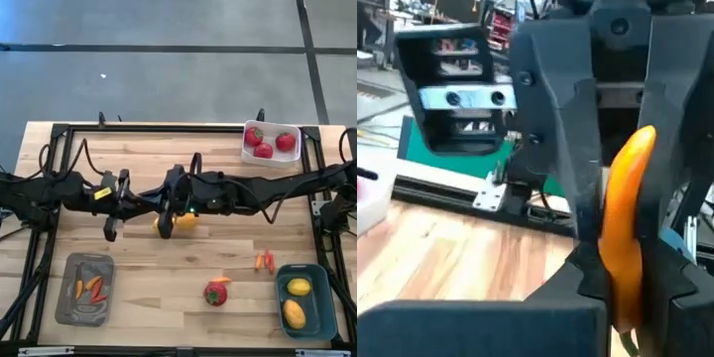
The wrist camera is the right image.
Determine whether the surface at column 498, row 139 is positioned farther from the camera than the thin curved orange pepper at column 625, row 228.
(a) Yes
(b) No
a
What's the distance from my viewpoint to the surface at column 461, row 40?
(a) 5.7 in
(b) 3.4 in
a
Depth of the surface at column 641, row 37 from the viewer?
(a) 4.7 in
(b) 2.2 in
a
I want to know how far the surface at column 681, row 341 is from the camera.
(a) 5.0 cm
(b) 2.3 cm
a
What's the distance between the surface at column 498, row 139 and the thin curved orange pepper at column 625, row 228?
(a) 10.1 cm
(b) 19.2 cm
a
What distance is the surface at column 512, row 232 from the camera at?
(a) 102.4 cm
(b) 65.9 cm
b
